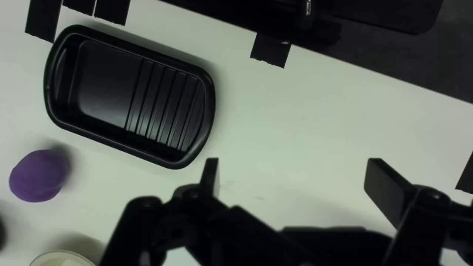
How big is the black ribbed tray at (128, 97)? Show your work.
Actual size ≈ 25.8 cm
Edges: (45, 67), (210, 127)
Size in the image = √((210 - 45)² + (127 - 67)²) = 176 px
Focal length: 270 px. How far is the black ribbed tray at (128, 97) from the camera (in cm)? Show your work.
Depth = focal length · actual size / size in the image = 270 · 25.8 / 176 = 39.6 cm
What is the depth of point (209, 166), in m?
0.144
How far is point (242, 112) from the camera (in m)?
0.398
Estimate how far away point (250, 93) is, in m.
0.391
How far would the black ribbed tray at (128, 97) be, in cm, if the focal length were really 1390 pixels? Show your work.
Depth = focal length · actual size / size in the image = 1390 · 25.8 / 176 = 203.8 cm
